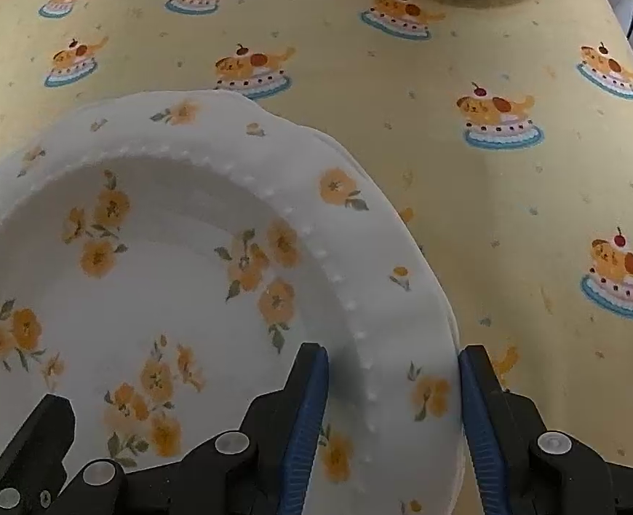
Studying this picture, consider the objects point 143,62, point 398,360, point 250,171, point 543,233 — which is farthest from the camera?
point 143,62

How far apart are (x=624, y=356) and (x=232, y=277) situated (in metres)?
0.16

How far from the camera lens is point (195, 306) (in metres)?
0.15

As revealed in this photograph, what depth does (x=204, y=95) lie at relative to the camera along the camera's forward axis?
0.500 ft

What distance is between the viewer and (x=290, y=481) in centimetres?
7.6

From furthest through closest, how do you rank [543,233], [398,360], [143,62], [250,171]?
[143,62], [543,233], [250,171], [398,360]

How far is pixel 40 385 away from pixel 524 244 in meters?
0.20

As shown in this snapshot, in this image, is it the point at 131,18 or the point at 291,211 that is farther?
the point at 131,18

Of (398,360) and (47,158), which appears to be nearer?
(398,360)

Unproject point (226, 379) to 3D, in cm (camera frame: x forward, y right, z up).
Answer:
(14.5, -3.1, -4.0)

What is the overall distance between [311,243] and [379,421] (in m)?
0.05

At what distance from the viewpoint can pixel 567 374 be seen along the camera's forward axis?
149mm

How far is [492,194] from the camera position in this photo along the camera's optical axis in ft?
0.57

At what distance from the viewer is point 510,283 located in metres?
0.16

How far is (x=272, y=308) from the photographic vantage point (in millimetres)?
144

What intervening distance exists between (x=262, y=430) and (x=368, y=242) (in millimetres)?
58

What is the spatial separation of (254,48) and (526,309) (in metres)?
0.17

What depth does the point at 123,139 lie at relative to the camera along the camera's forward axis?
0.15m

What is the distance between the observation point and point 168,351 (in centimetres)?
15.0

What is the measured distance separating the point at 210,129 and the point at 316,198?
0.05 m

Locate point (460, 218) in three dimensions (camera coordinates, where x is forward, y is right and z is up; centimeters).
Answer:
(17.1, 5.7, 1.6)

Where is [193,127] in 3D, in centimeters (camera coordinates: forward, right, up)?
(14.6, -4.3, 4.4)

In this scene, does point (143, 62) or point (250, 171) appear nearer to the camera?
point (250, 171)
